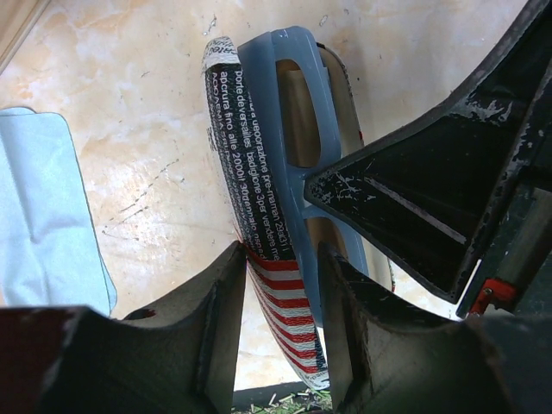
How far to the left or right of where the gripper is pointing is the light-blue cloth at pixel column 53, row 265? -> left 146 millimeters
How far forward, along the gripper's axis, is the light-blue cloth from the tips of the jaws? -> 26 millimeters
